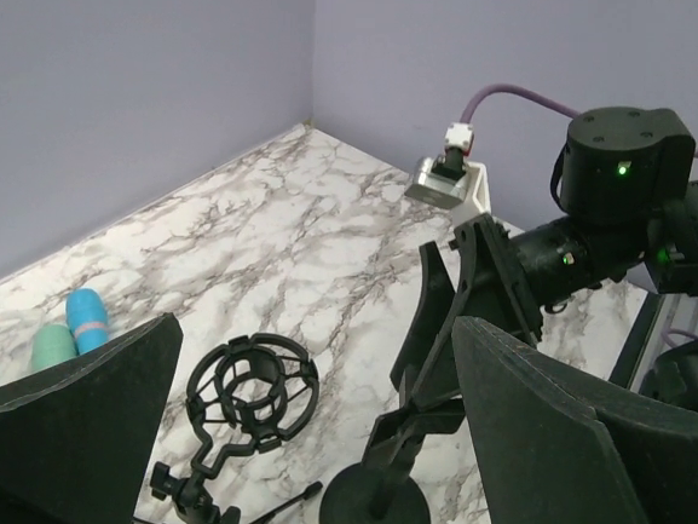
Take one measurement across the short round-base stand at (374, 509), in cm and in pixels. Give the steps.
Real size ≈ 10.9 cm
Edges: (319, 509), (428, 509)
Apparent size = 428 - 319 = 109 px
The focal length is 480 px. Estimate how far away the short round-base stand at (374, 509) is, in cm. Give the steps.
Depth = focal length * real size / apparent size = 480 * 10.9 / 109 = 48.0 cm
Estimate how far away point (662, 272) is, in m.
0.324
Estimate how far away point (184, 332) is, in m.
0.611
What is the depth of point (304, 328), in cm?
62.9
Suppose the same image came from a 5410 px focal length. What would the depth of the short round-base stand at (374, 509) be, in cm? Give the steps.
Depth = focal length * real size / apparent size = 5410 * 10.9 / 109 = 541.0 cm
